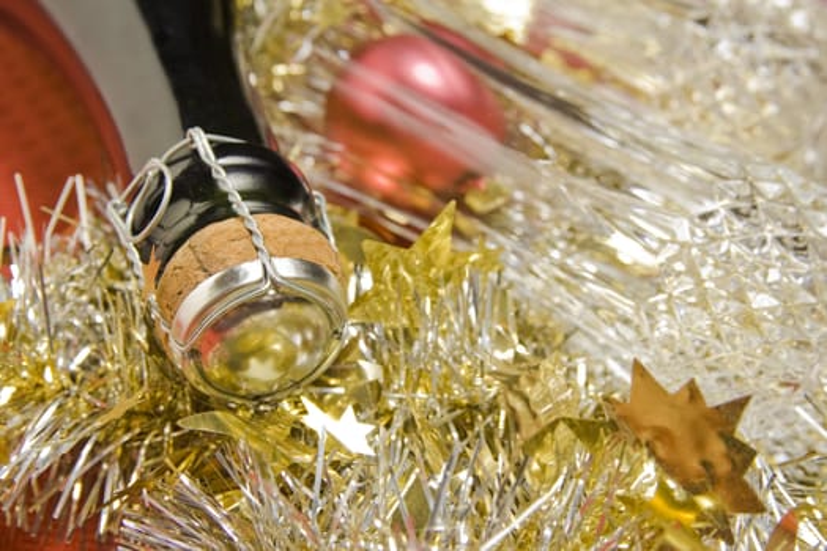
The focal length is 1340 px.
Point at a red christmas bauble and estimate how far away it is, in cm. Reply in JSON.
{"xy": [405, 125], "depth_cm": 33.0}
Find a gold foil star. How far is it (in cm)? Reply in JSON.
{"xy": [692, 440], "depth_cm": 21.8}
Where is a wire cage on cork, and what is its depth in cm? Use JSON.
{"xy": [233, 268], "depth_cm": 21.4}
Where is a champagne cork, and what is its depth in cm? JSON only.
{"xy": [237, 252], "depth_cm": 21.7}
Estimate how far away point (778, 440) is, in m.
0.271
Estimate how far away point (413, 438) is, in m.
0.237
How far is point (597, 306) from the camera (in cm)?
27.9
